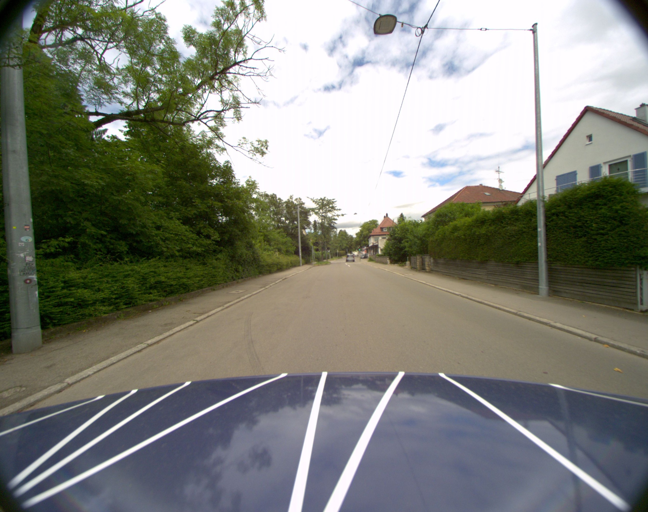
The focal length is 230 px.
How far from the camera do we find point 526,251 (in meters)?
7.53

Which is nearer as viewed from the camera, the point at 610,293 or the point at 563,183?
the point at 610,293

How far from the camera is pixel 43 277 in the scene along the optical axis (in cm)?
464

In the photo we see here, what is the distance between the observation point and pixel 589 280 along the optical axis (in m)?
5.86

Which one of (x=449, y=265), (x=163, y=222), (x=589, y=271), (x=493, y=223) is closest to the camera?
(x=589, y=271)

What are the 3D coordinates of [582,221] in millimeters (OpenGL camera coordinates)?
(6636, 964, -5876)

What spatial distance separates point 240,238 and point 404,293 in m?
9.63

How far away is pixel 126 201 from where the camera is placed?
594 cm

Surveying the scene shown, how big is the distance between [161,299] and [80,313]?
2320mm

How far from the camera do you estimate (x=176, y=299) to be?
8131 millimetres

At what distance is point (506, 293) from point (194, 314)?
1045 cm

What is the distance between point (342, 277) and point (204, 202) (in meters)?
9.24

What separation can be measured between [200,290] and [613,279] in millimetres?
12838

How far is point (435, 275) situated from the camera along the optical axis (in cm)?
1403

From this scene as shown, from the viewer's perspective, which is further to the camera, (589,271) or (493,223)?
(493,223)

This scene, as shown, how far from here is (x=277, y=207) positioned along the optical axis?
38677mm

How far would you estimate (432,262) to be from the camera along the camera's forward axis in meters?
15.4

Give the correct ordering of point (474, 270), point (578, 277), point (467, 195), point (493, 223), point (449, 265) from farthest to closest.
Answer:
point (467, 195) → point (449, 265) → point (474, 270) → point (493, 223) → point (578, 277)

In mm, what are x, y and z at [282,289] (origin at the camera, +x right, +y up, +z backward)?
(-2160, -1564, -11435)

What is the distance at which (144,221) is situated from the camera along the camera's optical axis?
674 cm

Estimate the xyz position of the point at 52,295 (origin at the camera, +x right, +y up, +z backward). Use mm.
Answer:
(-5480, -733, -4579)

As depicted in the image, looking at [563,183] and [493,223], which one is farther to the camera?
[563,183]

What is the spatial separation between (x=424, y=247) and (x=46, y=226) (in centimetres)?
1921
